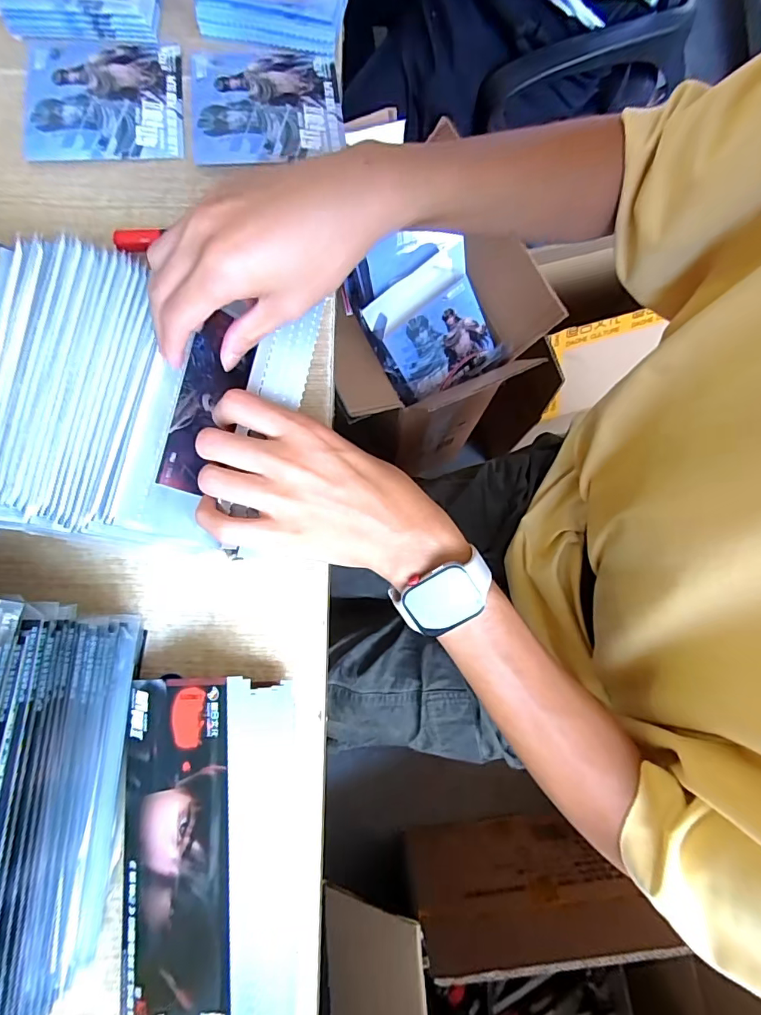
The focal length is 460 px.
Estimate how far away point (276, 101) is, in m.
0.424
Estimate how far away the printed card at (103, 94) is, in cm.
42.5
